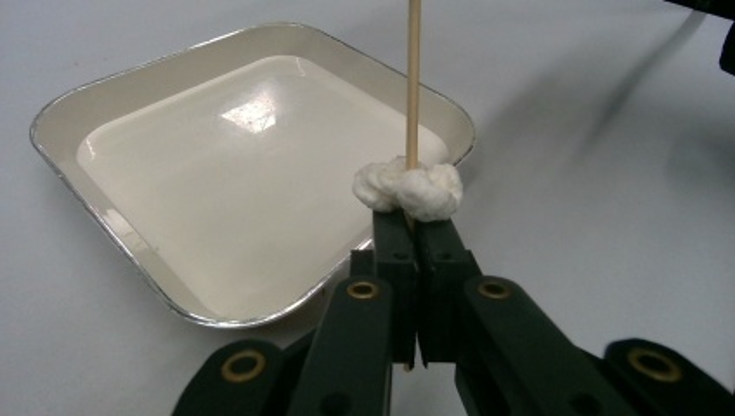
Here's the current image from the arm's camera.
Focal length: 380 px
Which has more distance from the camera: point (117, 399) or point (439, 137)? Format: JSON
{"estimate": "point (439, 137)"}
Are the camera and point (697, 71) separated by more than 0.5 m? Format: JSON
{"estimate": false}
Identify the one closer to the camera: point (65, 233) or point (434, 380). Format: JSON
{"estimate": "point (434, 380)"}
